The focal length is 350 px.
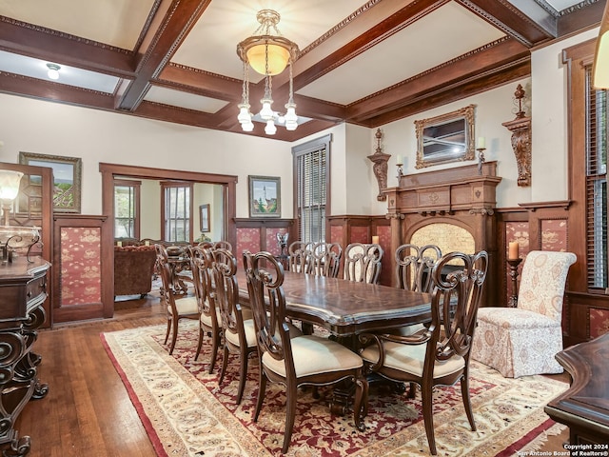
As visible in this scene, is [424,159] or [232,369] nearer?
[232,369]

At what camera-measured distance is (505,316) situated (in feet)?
9.48

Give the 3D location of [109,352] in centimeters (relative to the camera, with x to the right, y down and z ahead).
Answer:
(-189, 121, 345)

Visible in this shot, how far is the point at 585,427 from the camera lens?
68 cm

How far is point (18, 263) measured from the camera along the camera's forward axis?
248 cm

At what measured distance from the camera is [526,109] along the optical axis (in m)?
3.82

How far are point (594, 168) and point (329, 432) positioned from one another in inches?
120

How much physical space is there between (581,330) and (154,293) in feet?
21.8

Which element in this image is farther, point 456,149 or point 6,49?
point 456,149

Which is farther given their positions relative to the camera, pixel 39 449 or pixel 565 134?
pixel 565 134

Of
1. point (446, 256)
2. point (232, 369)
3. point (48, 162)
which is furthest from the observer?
point (48, 162)

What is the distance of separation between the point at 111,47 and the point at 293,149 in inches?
139

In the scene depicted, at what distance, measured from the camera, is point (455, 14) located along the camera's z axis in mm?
3123

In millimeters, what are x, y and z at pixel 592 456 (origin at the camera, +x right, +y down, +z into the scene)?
(587, 465, 723)

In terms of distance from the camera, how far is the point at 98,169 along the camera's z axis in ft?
16.0

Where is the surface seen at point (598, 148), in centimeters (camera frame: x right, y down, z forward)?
(251, -69, 303)

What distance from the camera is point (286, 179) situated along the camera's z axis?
664cm

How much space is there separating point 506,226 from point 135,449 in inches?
158

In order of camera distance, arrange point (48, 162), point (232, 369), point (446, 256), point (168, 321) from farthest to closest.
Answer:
point (48, 162), point (168, 321), point (232, 369), point (446, 256)

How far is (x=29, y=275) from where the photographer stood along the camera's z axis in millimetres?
1841

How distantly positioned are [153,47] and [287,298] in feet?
8.58

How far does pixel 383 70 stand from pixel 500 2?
1616 millimetres

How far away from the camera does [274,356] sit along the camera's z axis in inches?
77.4
